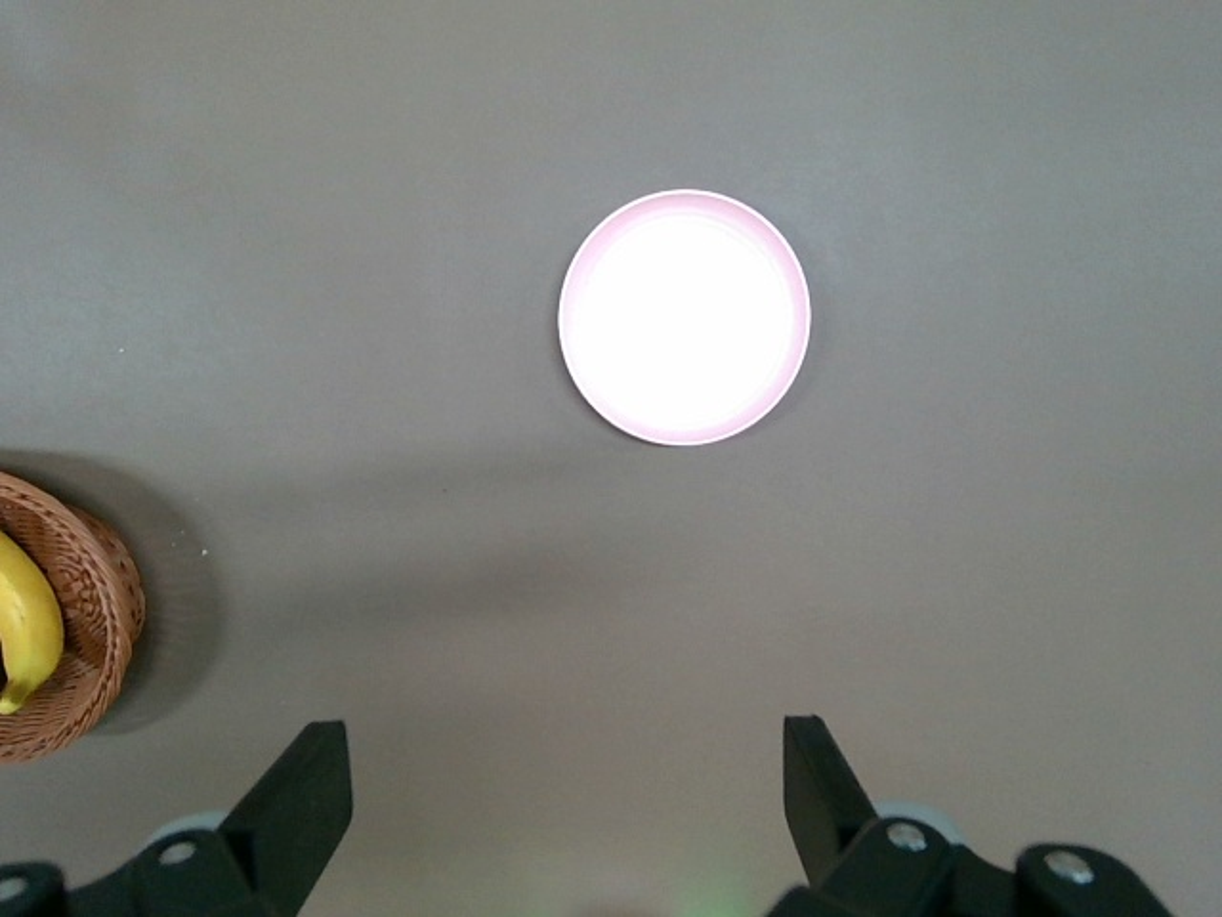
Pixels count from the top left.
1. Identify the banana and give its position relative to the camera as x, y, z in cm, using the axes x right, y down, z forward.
-46.1, 12.6, 57.7
